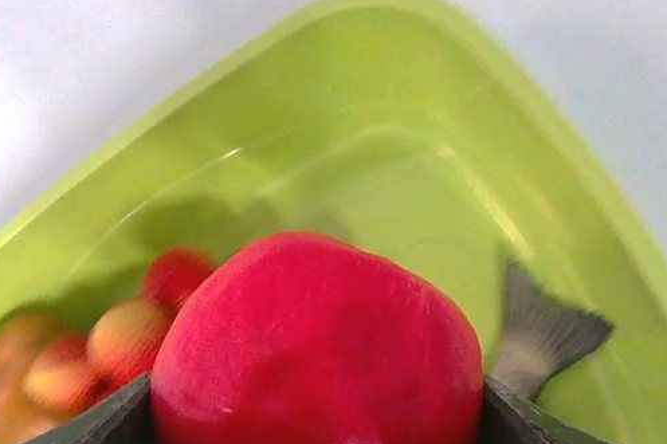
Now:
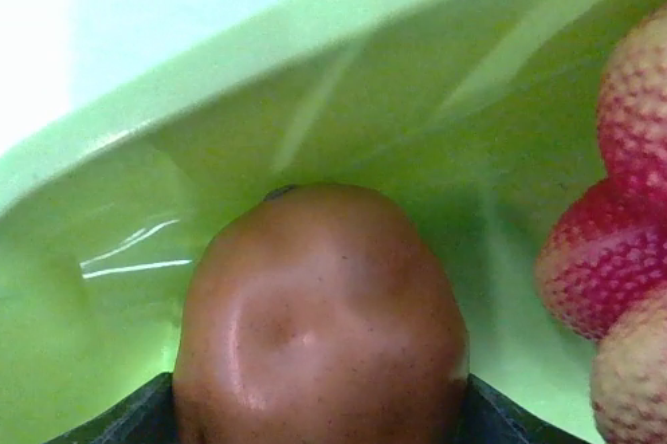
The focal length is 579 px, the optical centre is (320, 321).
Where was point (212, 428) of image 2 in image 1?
moved
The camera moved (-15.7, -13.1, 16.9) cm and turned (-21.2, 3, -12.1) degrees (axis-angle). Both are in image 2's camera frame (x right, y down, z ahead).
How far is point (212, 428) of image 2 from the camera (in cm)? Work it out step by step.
In image 1: it moved, so can't triangulate
Depth ≈ 11.1 cm
